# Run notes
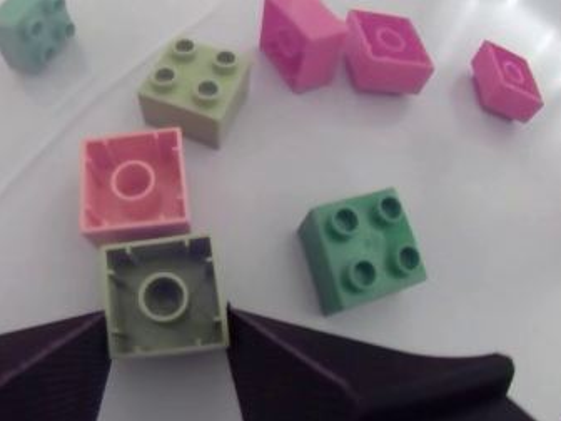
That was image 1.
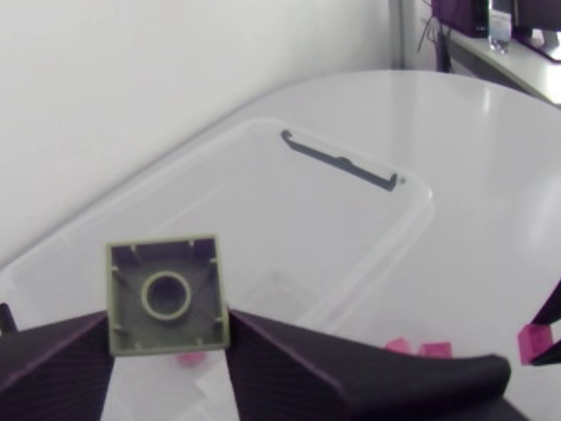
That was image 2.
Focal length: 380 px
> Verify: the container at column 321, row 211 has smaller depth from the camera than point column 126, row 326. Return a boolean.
False
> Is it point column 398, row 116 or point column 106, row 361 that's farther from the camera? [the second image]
point column 398, row 116
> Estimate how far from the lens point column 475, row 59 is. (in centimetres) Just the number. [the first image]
17.4
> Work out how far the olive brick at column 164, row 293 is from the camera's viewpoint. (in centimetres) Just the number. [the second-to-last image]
10.0
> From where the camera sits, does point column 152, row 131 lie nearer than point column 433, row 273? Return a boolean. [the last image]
False
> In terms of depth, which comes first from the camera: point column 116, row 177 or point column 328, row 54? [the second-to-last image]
point column 116, row 177
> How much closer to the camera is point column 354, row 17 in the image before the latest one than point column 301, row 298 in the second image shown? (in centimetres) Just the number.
26.1
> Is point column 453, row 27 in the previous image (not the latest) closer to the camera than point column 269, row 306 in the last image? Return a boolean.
True
